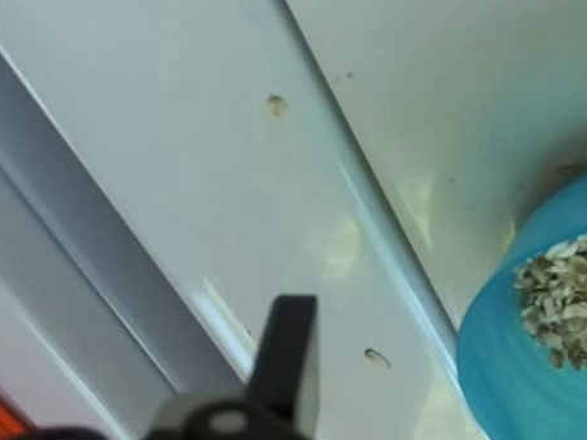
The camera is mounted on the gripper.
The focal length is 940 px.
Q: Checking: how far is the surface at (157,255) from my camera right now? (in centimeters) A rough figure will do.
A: About 32 cm.
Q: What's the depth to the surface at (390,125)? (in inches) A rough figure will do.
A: I'd estimate 10 in.
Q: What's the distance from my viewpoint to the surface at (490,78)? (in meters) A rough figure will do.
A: Close to 0.25 m.
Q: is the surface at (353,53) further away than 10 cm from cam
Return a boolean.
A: True
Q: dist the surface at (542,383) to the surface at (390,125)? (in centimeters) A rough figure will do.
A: It comes to 9 cm.
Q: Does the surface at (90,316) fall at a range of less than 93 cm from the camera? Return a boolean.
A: True
